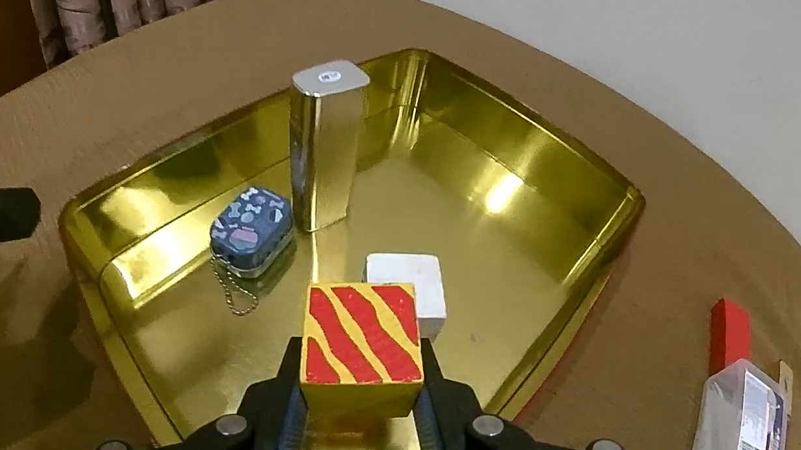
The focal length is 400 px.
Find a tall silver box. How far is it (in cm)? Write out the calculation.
Pixel: (329, 150)
Edges: (289, 145), (358, 147)
Apparent span = √((358 - 289)² + (147 - 145)²) = 69 px
Real span ≈ 3.3 cm
Depth = focal length × real span / apparent span = 400 × 3.3 / 69 = 19.1 cm
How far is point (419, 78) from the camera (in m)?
0.278
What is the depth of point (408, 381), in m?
0.091
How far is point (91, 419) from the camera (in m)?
0.168
